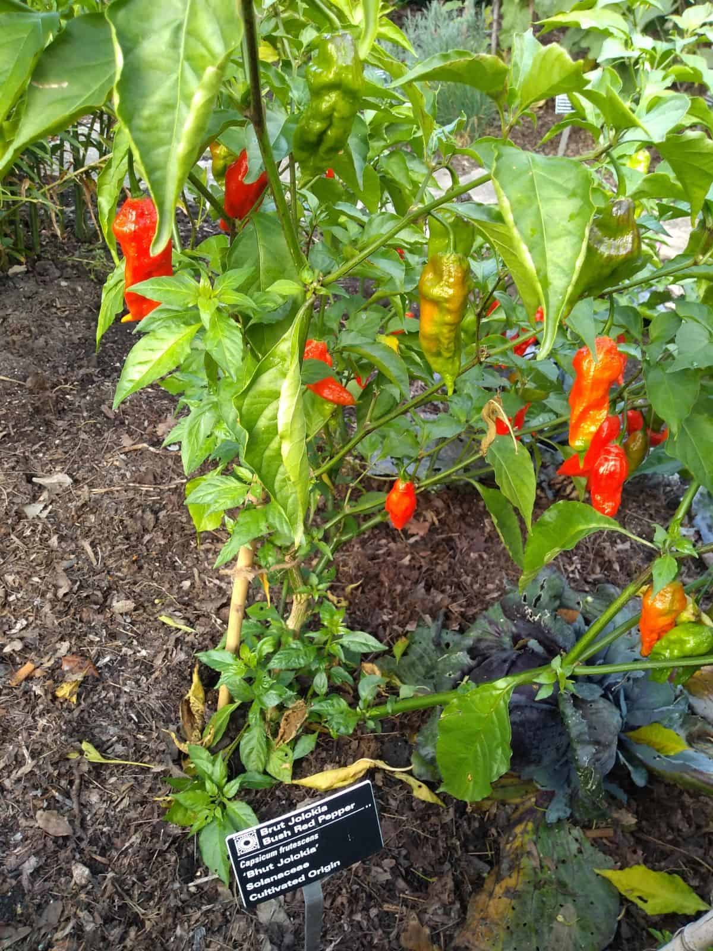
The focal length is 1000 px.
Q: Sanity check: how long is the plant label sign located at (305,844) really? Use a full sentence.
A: Tip to tip, the plant label sign located at (305,844) measures about 9.9cm.
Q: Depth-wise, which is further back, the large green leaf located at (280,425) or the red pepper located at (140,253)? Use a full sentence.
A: Given the large green leaf located at (280,425) and the red pepper located at (140,253), the farther one from the lens is the red pepper.
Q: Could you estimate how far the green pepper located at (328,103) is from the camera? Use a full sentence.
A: The green pepper located at (328,103) sits 46.1cm from the camera.
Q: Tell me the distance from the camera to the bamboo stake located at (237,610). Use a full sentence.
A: Measured from the camera, the bamboo stake located at (237,610) is 81.4cm away.
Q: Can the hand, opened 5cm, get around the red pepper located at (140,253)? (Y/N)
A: Y
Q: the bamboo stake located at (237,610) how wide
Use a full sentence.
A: Width-wise, the bamboo stake located at (237,610) comes in at 1.1cm.
